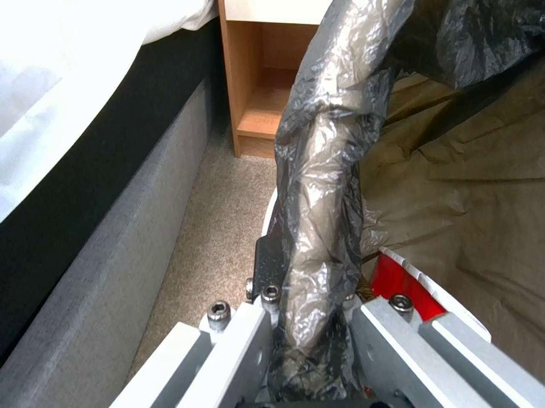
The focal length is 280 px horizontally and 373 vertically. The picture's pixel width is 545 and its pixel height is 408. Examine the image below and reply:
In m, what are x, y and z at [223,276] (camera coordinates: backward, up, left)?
(-0.517, -0.097, 0.091)

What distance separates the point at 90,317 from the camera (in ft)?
1.15

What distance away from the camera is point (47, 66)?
183mm

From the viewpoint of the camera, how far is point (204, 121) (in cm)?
67.9

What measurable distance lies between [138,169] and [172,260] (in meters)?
0.15

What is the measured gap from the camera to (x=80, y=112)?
0.23 metres

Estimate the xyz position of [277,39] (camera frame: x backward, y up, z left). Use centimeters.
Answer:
(-82.1, 37.4, -1.5)

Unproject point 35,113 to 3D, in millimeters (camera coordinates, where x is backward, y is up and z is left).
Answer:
(-199, 51, 172)

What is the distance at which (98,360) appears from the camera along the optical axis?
1.221 feet

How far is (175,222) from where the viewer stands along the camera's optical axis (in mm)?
559

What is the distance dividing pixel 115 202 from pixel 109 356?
167 millimetres

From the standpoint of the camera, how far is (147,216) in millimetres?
460

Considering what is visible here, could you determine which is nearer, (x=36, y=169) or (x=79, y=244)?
(x=36, y=169)

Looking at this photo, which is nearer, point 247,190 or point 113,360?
point 113,360

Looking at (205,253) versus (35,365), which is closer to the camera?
(35,365)

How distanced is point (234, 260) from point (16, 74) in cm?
40.0

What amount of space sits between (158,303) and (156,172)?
175 millimetres

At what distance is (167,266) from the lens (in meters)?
0.54

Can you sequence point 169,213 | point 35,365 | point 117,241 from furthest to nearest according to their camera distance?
point 169,213 → point 117,241 → point 35,365

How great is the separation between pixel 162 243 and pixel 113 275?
0.424ft

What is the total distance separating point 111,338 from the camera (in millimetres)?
394

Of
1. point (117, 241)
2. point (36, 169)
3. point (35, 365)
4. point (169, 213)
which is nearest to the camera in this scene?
point (36, 169)

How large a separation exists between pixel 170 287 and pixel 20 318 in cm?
23.1
